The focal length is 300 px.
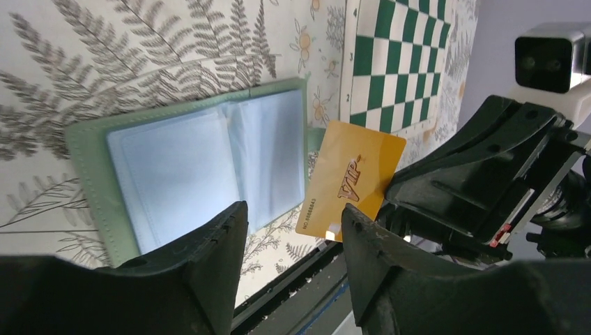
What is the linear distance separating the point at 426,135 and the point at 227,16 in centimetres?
44.4

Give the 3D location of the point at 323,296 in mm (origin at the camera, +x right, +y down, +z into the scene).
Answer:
(31, 149, 354)

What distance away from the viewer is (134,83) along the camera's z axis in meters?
0.140

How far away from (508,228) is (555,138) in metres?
0.068

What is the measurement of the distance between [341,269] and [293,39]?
0.896 ft

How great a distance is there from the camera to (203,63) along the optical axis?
0.542 feet

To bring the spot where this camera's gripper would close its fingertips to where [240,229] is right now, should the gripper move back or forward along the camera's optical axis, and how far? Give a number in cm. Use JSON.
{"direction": "back", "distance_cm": 2.8}

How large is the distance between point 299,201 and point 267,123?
0.258ft

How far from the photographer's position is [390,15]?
1.043 feet

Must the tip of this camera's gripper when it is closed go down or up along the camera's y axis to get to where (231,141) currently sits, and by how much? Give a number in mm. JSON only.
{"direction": "up", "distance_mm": 37}

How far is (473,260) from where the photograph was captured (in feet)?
1.423

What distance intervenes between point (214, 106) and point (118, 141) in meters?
0.055

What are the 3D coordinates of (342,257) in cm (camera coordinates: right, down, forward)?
(5.6, 10.6, 36.6)

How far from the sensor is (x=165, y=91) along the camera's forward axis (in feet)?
0.500

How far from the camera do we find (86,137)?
130 mm

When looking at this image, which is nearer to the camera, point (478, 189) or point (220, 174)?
point (220, 174)

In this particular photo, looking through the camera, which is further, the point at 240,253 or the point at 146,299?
the point at 240,253

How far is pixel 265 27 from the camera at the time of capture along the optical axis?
193 mm

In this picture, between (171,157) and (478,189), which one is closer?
(171,157)

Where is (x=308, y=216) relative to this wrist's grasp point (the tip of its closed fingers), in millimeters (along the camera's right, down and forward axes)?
(10, 13, 61)

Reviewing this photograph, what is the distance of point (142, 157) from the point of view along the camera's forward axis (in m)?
0.149

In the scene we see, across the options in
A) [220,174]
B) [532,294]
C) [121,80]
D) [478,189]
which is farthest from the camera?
[478,189]

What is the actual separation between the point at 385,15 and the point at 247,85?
20.0 centimetres

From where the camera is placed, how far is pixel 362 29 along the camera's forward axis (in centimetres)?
28.1

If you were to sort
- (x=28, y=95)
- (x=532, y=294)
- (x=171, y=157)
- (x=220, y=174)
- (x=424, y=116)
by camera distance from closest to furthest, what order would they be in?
(x=532, y=294) < (x=28, y=95) < (x=171, y=157) < (x=220, y=174) < (x=424, y=116)

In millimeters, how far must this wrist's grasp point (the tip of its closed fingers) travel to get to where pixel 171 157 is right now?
71

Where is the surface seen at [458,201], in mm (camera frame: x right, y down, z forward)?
(121, 23, 222)
